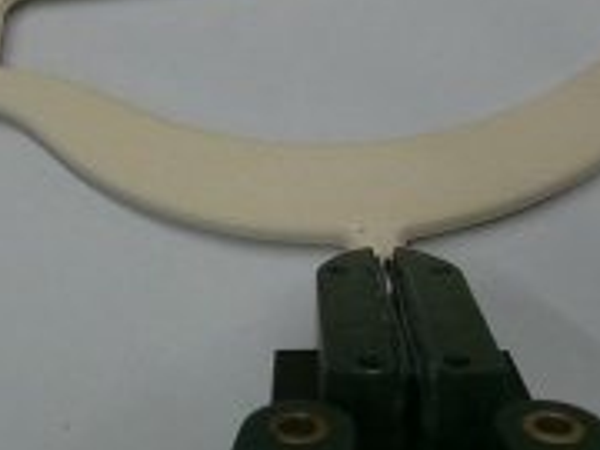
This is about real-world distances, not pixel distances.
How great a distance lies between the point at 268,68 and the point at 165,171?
3.0 cm

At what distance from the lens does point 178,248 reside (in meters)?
0.12

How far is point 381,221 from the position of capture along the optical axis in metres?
0.10

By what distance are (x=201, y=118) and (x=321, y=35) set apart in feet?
0.10

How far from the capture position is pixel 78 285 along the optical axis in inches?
4.75

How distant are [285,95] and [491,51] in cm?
3.9

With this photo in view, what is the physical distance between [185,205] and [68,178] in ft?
0.08

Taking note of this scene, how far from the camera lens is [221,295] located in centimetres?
10.7

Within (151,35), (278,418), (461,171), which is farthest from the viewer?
(151,35)

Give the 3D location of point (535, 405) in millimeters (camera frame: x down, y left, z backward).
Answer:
(17, -23, -69)

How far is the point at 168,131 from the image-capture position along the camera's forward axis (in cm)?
13.1

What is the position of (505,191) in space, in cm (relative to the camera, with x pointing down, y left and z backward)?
(-0.5, -3.4, -11.8)

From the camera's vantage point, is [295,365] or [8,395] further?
[8,395]

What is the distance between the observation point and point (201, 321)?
0.370ft

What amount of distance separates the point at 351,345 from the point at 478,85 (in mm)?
73

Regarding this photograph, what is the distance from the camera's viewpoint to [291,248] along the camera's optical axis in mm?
103

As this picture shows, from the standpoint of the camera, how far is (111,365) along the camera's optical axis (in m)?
0.11

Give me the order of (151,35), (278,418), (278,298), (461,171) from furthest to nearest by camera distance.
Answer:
(151,35) → (461,171) → (278,298) → (278,418)

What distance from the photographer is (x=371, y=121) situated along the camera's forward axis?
0.428 feet

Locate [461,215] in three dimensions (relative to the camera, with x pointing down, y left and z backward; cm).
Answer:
(-0.2, -2.6, -11.5)

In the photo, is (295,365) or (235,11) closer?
(295,365)

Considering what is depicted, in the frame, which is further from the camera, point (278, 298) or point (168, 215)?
point (168, 215)
